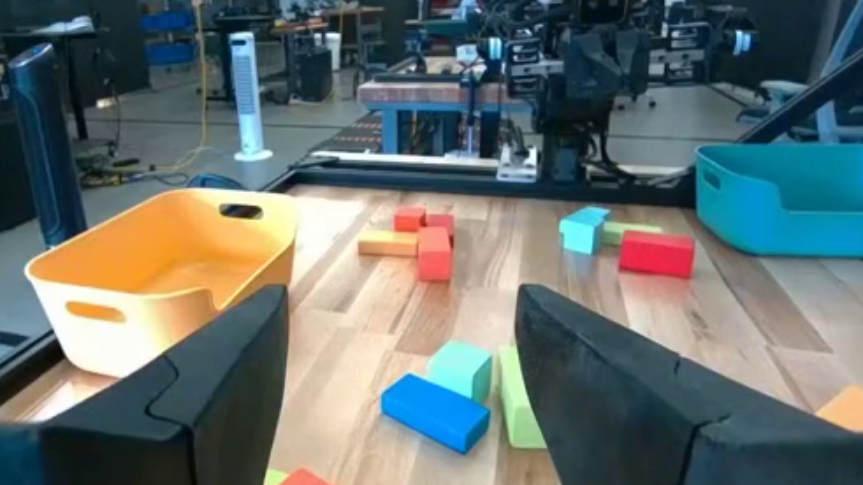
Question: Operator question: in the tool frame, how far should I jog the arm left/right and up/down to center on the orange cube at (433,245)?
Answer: It's 6.0 cm right and 15.4 cm down in the gripper's frame.

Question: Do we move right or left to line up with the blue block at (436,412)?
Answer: Right, as far as I can tell.

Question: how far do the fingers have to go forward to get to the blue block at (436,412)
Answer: 18.2 cm along the approach axis.

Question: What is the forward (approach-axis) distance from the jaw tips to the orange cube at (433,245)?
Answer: About 39.6 cm.

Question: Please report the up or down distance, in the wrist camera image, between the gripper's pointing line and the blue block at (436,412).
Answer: The blue block at (436,412) is 17.1 cm down.

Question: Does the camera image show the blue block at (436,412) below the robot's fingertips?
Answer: Yes.

